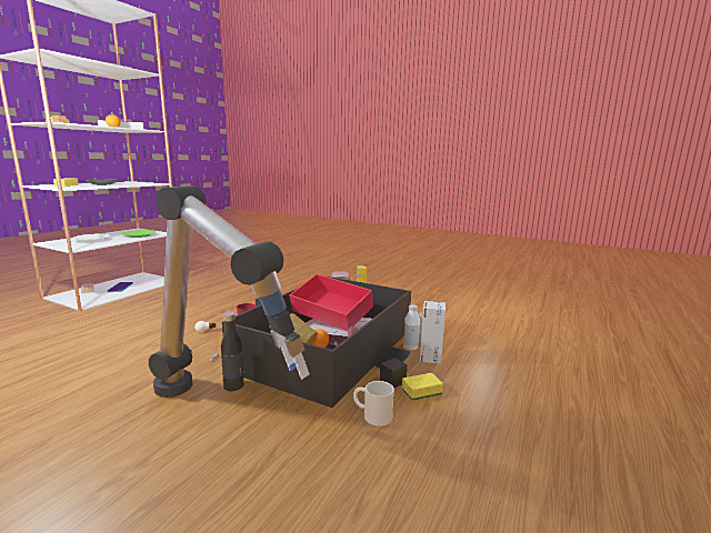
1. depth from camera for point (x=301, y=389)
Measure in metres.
1.15 m.
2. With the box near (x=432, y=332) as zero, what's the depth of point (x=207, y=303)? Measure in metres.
The gap is 0.53 m.
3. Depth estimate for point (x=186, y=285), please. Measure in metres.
The depth is 1.08 m.
